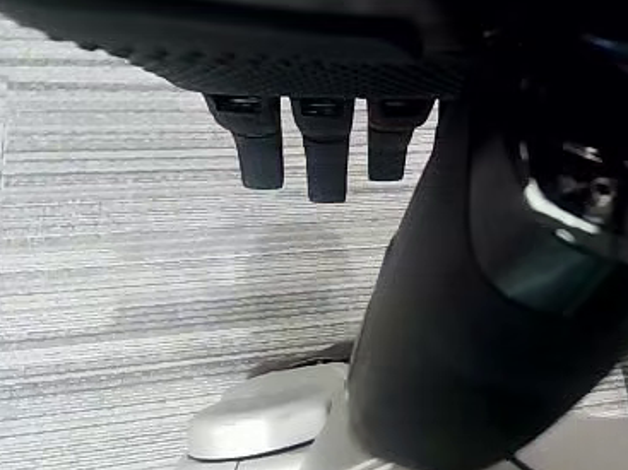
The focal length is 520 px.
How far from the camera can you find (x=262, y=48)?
64mm

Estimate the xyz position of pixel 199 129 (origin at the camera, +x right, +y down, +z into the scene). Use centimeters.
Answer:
(-12.7, -11.9, 59.3)

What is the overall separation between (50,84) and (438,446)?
62.9 centimetres

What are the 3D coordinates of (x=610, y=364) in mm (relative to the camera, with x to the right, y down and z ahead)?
(35, 15, 59)

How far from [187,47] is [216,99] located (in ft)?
0.153

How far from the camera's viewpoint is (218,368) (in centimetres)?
57.5

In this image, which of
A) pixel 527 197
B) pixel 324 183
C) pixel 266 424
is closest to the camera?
pixel 527 197

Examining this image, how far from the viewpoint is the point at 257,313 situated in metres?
0.579

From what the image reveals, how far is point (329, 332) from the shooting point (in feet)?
1.905

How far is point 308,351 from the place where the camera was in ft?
1.896

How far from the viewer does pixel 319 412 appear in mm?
275

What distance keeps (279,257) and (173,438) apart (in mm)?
211

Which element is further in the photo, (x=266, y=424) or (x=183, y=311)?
(x=183, y=311)

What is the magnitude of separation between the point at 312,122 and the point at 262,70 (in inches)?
3.01

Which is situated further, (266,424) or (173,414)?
(173,414)

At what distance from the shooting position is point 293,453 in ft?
0.913

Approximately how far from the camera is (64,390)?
0.567 meters

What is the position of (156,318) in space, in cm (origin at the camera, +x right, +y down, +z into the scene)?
(-16.3, 8.7, 57.6)

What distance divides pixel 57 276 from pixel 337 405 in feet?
1.633

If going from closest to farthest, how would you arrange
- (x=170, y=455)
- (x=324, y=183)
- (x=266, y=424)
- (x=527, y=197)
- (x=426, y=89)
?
(x=527, y=197) < (x=426, y=89) < (x=324, y=183) < (x=266, y=424) < (x=170, y=455)

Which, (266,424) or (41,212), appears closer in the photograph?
(266,424)

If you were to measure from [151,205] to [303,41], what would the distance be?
1.810ft

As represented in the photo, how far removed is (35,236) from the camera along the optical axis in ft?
1.893
